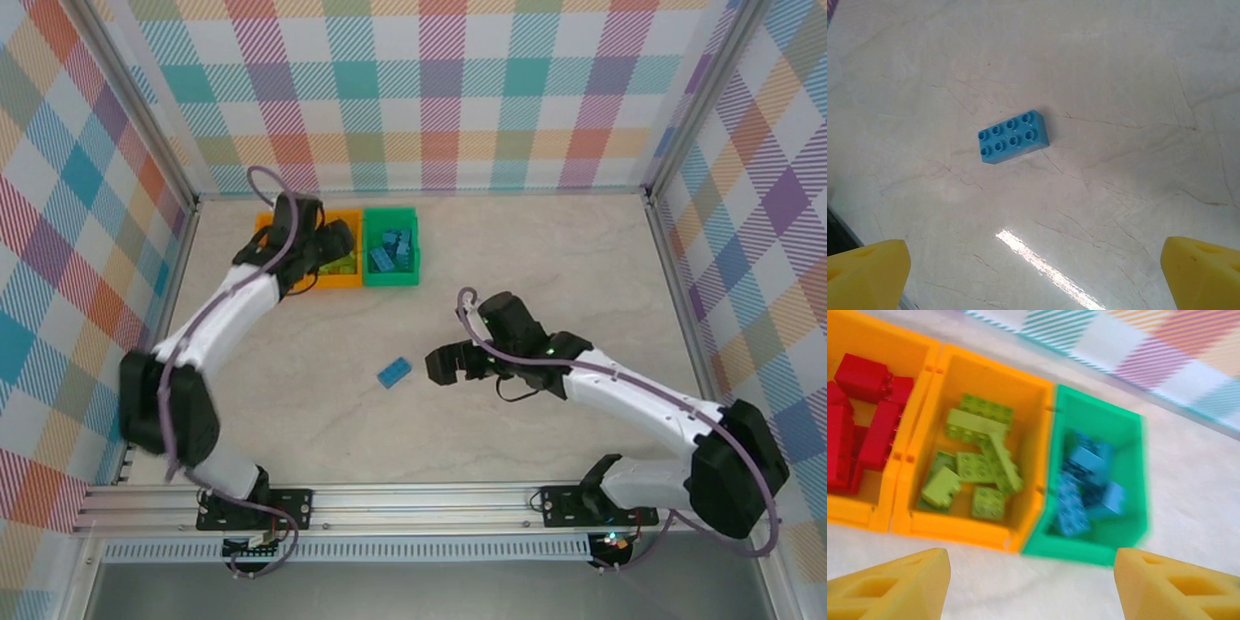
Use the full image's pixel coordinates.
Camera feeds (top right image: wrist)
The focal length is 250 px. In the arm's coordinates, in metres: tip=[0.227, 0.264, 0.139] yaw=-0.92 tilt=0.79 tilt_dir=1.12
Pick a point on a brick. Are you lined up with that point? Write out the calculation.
Brick: at (1013, 137)
Where the gripper would land, going straight down: (1099, 230)
Error right in the image ≈ -0.065 m
Error up in the image ≈ 0.080 m
Image right, in the arm's axes = (cos(yaw), sin(yaw)) = (cos(-0.92), sin(-0.92)) = (0.606, -0.796)
Image up, in the arm's axes = (-sin(yaw), cos(yaw)) = (0.796, 0.606)
Move = error right × image right + error up × image up = -0.065 × (0.606, -0.796) + 0.080 × (0.796, 0.606) = (0.024, 0.100) m
New position = tip + move = (0.227, 0.264) + (0.024, 0.100) = (0.251, 0.364) m
Length of the move = √(0.024² + 0.100²) = 0.103 m
Lined up (within 0.02 m)? 0.103 ≥ 0.02, so no
